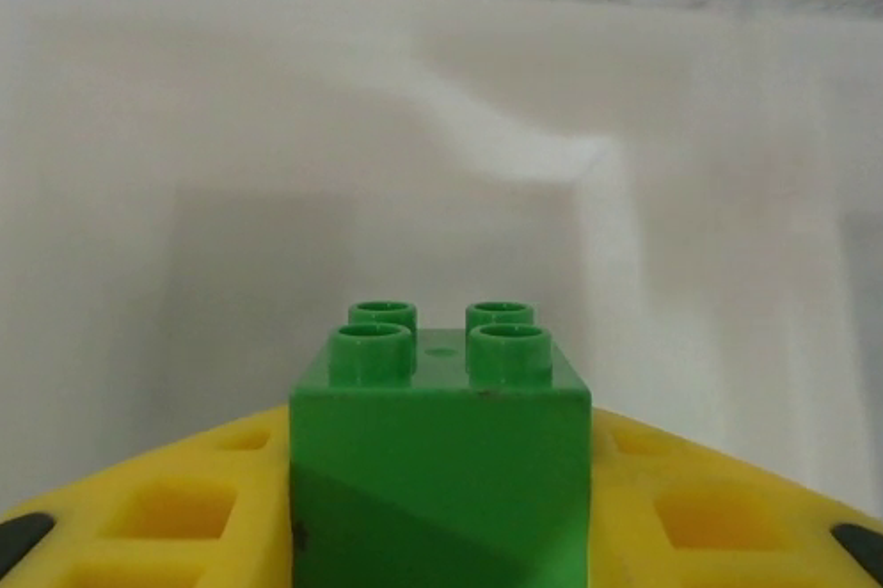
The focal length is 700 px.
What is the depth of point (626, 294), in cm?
17.9
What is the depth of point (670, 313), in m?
0.179
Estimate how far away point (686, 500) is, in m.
0.071
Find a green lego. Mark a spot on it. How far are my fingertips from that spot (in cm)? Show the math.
Where the fingertips would meet: pixel (441, 446), depth: about 9.5 cm
Green lego: pixel (443, 441), depth: about 7.1 cm
Forward = object depth - fingertip depth = 7.1 - 9.5 = -2.4 cm
Right of the fingertips: about 0.0 cm
Down from the fingertips: about -0.8 cm
Distance = sqrt(forward^2 + right^2 + down^2) = sqrt((-2.4)^2 + 0.0^2 + (-0.8)^2) = 2.5 cm
